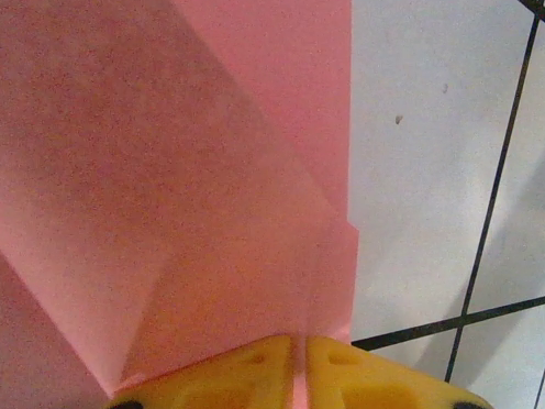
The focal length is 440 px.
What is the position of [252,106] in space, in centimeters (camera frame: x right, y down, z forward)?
(-0.3, -1.7, 7.5)

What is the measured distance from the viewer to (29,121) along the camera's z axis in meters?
0.056

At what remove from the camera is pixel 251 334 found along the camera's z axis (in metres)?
0.087

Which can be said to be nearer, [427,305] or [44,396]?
[44,396]

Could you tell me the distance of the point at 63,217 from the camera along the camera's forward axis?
61 mm

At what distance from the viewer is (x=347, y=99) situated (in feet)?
0.288

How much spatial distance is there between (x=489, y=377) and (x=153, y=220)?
15.7cm

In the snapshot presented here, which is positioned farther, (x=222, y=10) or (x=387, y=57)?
(x=387, y=57)

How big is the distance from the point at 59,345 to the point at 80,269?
0.039ft

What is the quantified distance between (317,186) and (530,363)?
16.8cm

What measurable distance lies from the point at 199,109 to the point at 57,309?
3.6 cm

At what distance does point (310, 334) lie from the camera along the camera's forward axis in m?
0.097

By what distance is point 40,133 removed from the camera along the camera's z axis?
0.186ft

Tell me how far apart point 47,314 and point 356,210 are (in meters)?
0.063

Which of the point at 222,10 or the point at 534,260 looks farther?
the point at 534,260

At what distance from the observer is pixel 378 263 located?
0.349 ft

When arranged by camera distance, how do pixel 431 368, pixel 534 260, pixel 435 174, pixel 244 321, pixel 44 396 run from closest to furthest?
1. pixel 44 396
2. pixel 244 321
3. pixel 435 174
4. pixel 431 368
5. pixel 534 260

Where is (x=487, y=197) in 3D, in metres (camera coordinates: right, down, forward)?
(0.067, -0.002, 0.133)

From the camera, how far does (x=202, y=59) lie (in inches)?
2.67

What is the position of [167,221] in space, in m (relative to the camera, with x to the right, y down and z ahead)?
(-0.017, 0.003, 0.071)

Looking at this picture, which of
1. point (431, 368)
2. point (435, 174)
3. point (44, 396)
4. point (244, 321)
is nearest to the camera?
point (44, 396)

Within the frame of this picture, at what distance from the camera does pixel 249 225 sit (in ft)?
0.266
